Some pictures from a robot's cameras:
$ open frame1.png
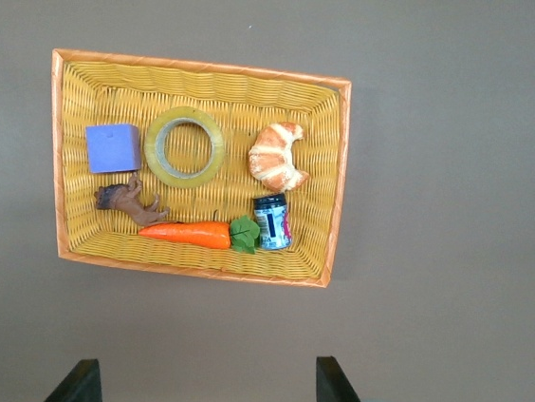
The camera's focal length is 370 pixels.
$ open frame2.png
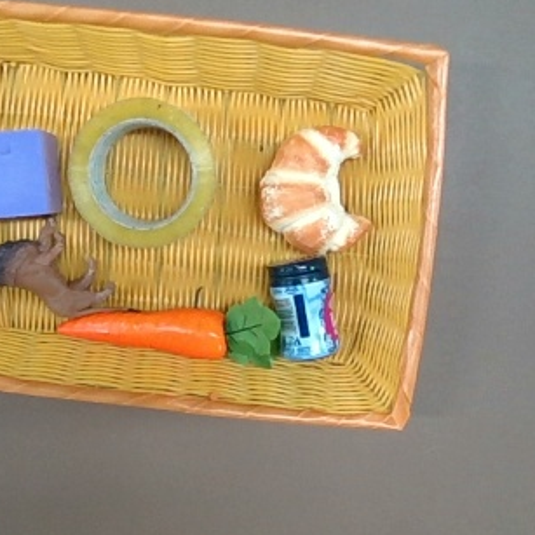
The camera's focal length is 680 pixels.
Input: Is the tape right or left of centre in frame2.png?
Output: left
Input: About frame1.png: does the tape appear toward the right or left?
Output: left
